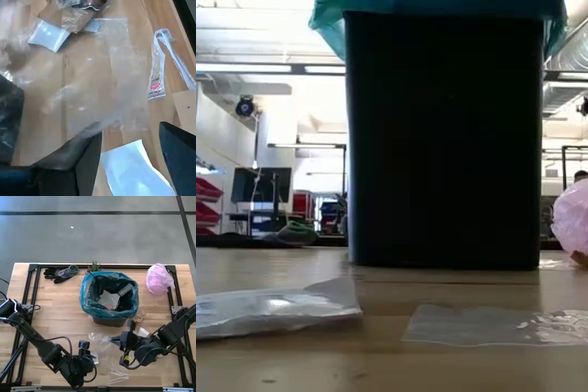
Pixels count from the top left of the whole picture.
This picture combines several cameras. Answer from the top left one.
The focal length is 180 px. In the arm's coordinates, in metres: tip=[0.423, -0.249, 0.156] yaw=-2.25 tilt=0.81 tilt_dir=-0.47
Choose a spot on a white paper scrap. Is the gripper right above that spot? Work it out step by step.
White paper scrap: pixel (131, 169)
Going straight down, the gripper lands at: (145, 158)
Offset right in the image ~ -0.021 m
Offset up in the image ~ -0.013 m
Image right, in the arm's axes = (cos(yaw), sin(yaw)) = (cos(-2.25), sin(-2.25)) = (-0.628, -0.778)
Image up, in the arm's axes = (-sin(yaw), cos(yaw)) = (0.778, -0.628)
Move = offset right * image right + offset up * image up = -0.021 * (-0.628, -0.778) + (-0.013) * (0.778, -0.628) = (0.003, 0.025) m
Goal = tip + move = (0.423, -0.249) + (0.003, 0.025) = (0.426, -0.224) m
Distance to move = sqrt(0.003**2 + 0.025**2) = 0.025 m
Lined up (within 0.02 m)? 0.025 >= 0.02, so no
